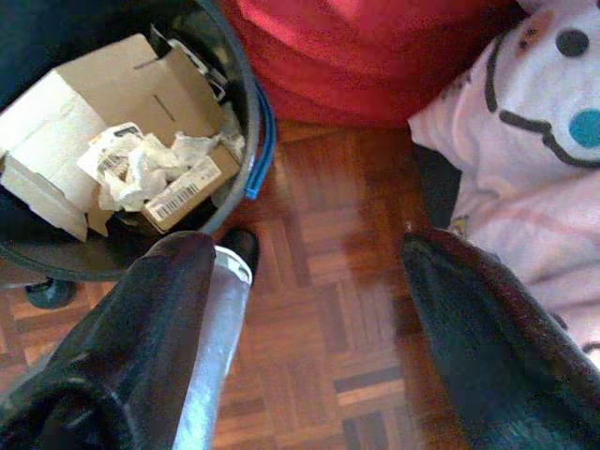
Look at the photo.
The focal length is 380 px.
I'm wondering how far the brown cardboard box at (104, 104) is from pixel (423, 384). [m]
0.674

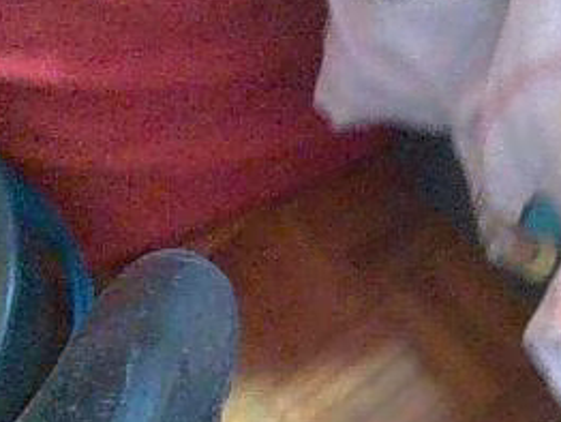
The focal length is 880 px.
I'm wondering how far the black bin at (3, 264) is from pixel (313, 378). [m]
0.304

